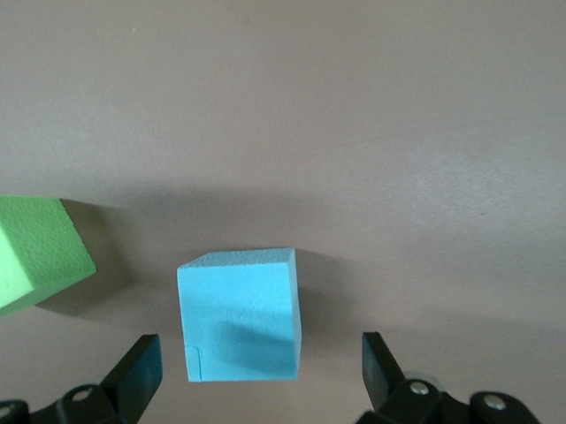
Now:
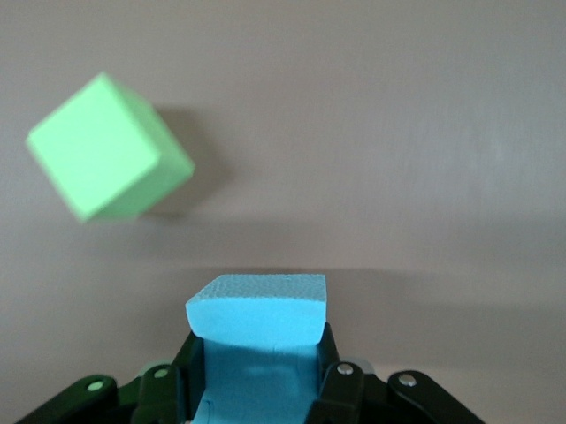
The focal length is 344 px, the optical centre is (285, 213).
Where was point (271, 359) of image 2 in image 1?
out of view
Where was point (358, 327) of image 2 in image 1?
out of view
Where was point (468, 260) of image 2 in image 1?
[346, 408]
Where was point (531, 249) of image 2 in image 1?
hidden
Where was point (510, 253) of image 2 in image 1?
hidden
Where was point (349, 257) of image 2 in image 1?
[233, 385]
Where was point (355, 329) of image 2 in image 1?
out of view
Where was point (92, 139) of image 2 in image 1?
out of view
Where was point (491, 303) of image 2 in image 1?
out of view
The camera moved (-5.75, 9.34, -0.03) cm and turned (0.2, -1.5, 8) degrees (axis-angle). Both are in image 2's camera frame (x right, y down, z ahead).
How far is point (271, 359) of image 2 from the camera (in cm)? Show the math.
In image 1: out of view, so can't triangulate
Estimated depth ≈ 13.1 cm
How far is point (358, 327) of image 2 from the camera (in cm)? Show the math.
In image 1: out of view, so can't triangulate
Estimated depth ≈ 23.9 cm
